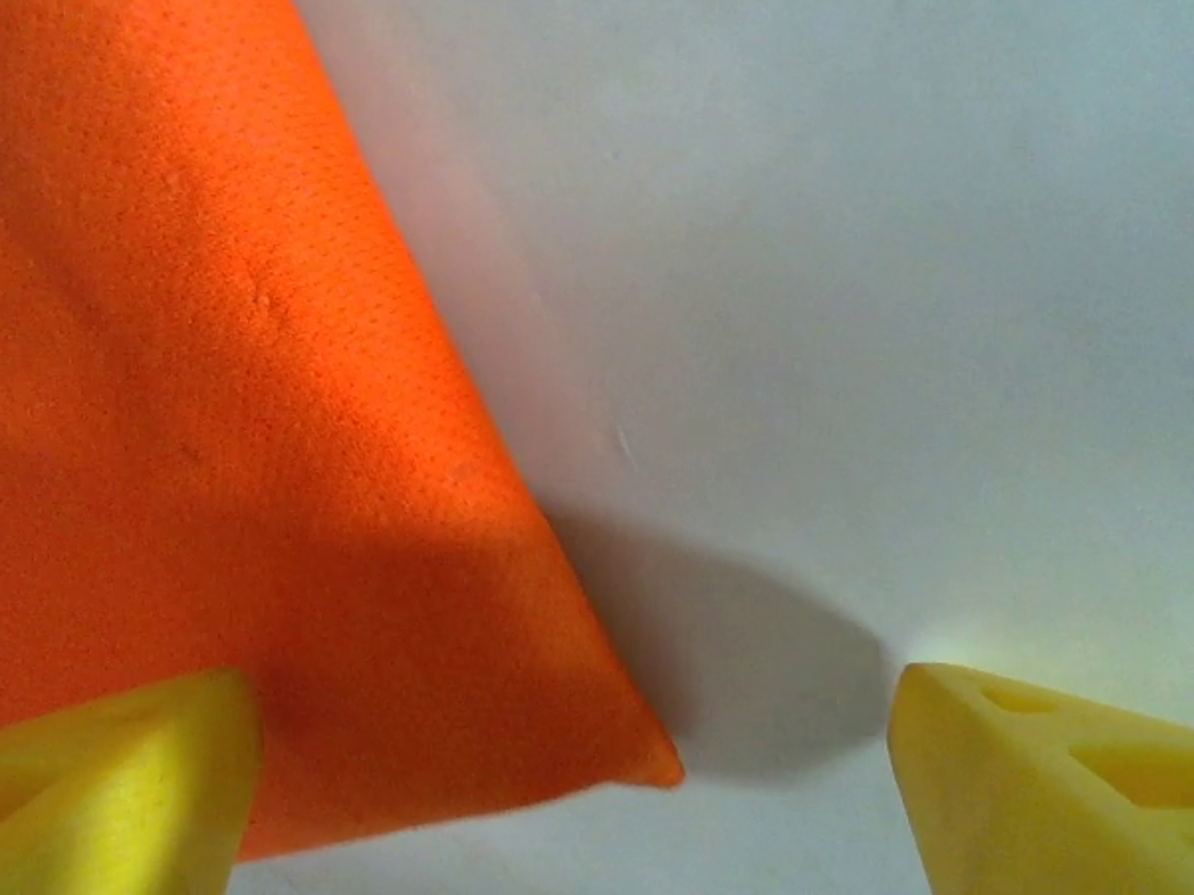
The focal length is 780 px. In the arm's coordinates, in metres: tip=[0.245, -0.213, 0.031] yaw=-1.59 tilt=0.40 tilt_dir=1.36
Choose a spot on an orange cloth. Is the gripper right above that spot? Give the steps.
Orange cloth: pixel (213, 447)
Where the gripper would land: (588, 681)
Error right in the image: about -0.047 m
Error up in the image: about 0.028 m
Image right, in the arm's axes = (cos(yaw), sin(yaw)) = (cos(-1.59), sin(-1.59)) = (-0.019, -1.000)
Image up, in the arm's axes = (-sin(yaw), cos(yaw)) = (1.000, -0.019)
Move = error right * image right + error up * image up = -0.047 * (-0.019, -1.000) + 0.028 * (1.000, -0.019) = (0.029, 0.046) m
Goal = tip + move = (0.245, -0.213) + (0.029, 0.046) = (0.274, -0.167) m
Length of the move = sqrt(0.029^2 + 0.046^2) = 0.054 m
Lined up (within 0.02 m)? 0.054 >= 0.02, so no
